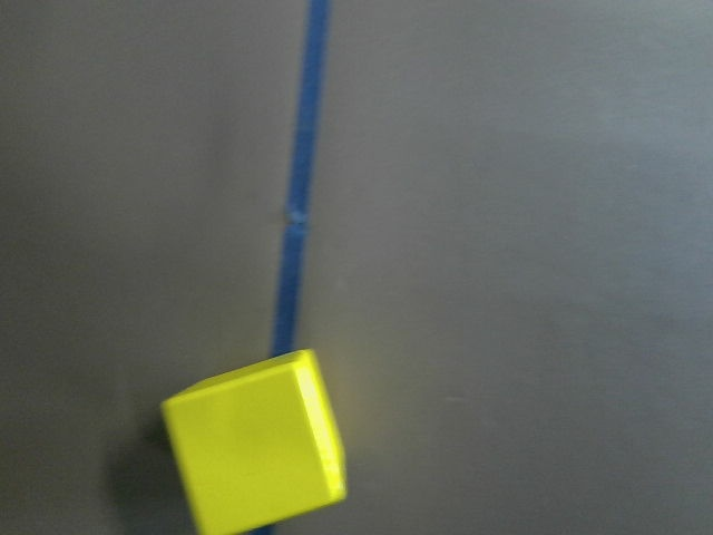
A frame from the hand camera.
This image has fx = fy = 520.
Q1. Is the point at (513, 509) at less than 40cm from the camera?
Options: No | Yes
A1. Yes

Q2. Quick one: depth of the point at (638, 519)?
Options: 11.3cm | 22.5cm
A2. 22.5cm

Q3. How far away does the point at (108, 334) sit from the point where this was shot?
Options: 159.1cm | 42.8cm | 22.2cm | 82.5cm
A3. 22.2cm

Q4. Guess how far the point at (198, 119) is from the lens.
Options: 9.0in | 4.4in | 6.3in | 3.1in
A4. 9.0in

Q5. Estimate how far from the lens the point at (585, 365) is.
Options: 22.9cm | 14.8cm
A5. 22.9cm

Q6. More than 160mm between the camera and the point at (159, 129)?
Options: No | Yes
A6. Yes

